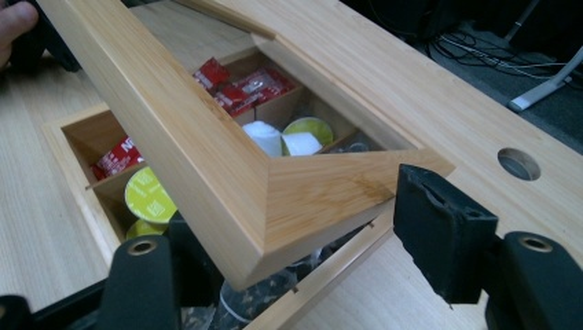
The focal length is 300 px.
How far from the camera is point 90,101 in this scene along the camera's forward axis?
35.1 cm

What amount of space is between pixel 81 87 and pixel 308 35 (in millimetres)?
329

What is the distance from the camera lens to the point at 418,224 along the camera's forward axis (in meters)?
0.083

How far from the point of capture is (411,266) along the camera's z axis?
26.8 cm

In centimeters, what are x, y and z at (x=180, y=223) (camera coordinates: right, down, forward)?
(-2.7, 1.4, 7.2)

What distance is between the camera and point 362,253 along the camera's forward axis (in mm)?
197

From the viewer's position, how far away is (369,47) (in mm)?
476

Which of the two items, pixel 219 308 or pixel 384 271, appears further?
pixel 384 271

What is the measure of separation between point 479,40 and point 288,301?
85.04 inches

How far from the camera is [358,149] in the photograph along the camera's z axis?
0.803 feet

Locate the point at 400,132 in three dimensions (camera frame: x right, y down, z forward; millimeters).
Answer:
(94, -28, 255)

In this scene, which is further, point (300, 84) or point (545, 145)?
point (545, 145)

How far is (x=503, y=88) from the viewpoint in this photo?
5.062 feet

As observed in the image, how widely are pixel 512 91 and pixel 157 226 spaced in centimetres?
186.3

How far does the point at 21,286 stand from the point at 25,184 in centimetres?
10.1

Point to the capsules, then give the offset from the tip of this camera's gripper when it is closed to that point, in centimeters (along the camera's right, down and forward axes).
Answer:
[147, 197], offset (-10.7, 1.6, 9.1)

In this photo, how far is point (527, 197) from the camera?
0.326 meters

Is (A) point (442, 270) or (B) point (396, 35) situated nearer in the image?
(A) point (442, 270)
